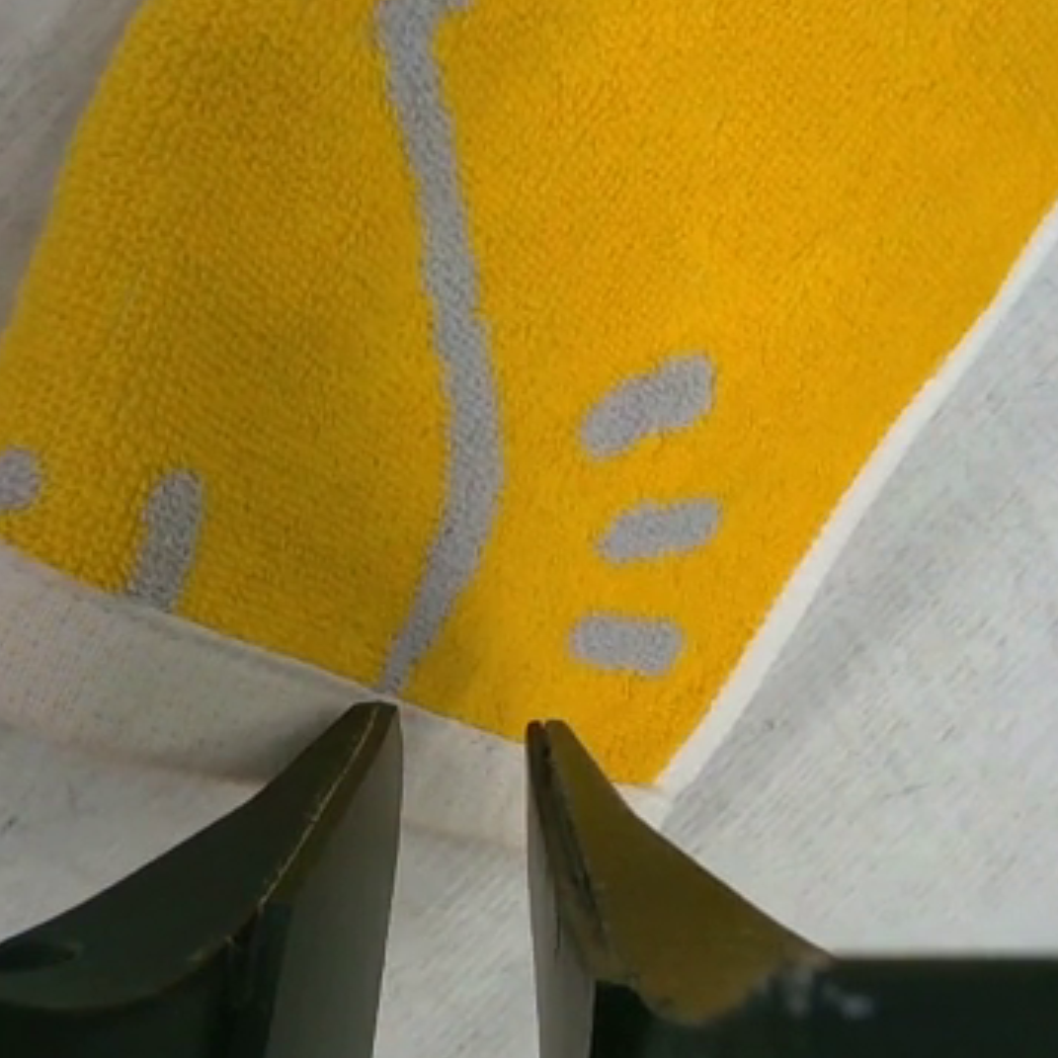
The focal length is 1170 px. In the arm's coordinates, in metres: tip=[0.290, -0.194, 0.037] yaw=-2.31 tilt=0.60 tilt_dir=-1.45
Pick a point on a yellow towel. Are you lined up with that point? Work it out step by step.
Yellow towel: at (520, 238)
Where the gripper would land, going straight down: (409, 674)
Offset right in the image: about 0.015 m
Offset up in the image: about 0.059 m
Image right, in the arm's axes = (cos(yaw), sin(yaw)) = (cos(-2.31), sin(-2.31)) = (-0.674, -0.739)
Image up, in the arm's axes = (-sin(yaw), cos(yaw)) = (0.739, -0.674)
Move = offset right * image right + offset up * image up = 0.015 * (-0.674, -0.739) + 0.059 * (0.739, -0.674) = (0.033, -0.051) m
Goal = tip + move = (0.290, -0.194) + (0.033, -0.051) = (0.323, -0.245) m
Distance to move = sqrt(0.033^2 + (-0.051)^2) = 0.061 m
Lined up (within 0.02 m)? 0.061 >= 0.02, so no
